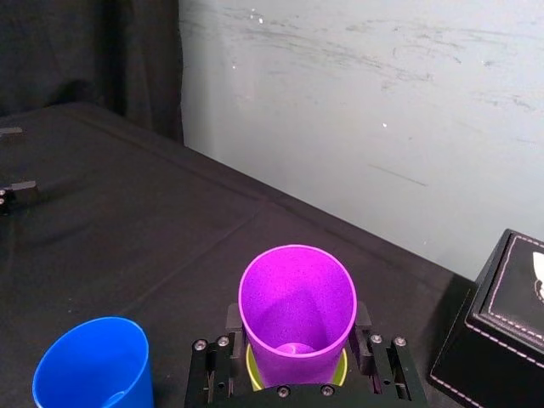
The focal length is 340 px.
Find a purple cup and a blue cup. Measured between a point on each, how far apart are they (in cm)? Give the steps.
Purple cup: pixel (297, 310), depth ≈ 20.1 cm
Blue cup: pixel (92, 365), depth ≈ 23.6 cm
Offset in the image plane ≈ 15.2 cm
Depth offset = 23.6 - 20.1 = 3.5 cm
Distance = √(offset in the image plane² + depth offset²) = √(15.2² + 3.5²) = 15.6 cm
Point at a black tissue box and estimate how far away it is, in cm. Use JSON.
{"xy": [501, 332], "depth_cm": 21.7}
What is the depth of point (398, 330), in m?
0.324
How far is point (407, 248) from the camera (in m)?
0.714
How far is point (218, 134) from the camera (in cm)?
95.3
